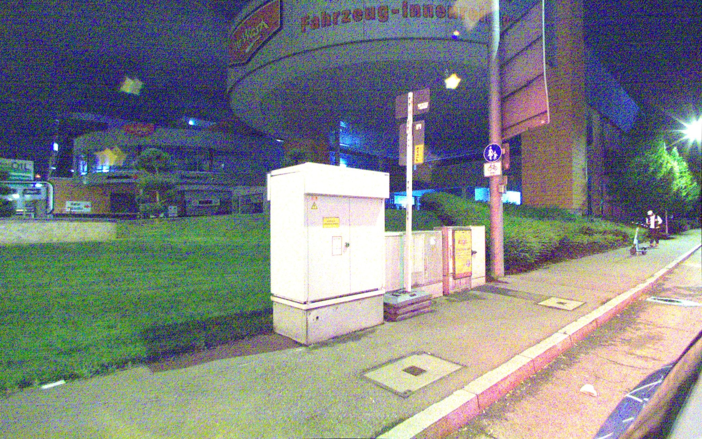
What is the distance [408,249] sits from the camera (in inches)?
209

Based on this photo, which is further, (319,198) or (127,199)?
(127,199)

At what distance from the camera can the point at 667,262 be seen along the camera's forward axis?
11.0m

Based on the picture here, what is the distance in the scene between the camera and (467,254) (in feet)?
22.6

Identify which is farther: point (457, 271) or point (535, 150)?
point (535, 150)

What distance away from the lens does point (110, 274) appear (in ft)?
17.1

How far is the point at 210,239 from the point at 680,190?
33.7 m

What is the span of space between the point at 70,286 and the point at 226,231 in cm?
553

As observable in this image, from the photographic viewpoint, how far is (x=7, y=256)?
5.19 meters

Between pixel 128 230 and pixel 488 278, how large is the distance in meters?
9.59

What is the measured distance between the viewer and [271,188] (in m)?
4.38

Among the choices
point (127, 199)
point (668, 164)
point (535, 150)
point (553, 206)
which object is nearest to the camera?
point (553, 206)

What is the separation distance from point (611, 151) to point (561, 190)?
16908 mm

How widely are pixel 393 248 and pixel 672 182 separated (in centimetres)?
3246

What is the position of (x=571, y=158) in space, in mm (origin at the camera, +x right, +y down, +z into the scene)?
(14830, -3598, 23936)

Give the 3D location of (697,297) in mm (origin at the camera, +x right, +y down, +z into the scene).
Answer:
(6498, 1474, 6723)

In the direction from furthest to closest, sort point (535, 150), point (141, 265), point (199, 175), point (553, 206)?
1. point (199, 175)
2. point (535, 150)
3. point (553, 206)
4. point (141, 265)

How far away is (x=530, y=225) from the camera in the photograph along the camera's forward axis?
10.8 m

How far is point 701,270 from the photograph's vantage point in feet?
33.4

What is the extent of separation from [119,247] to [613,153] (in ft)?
144

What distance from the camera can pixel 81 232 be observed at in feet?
22.6

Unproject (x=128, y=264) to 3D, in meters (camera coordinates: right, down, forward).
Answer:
(-3.40, 0.75, 5.68)

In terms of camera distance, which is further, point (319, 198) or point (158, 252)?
point (158, 252)
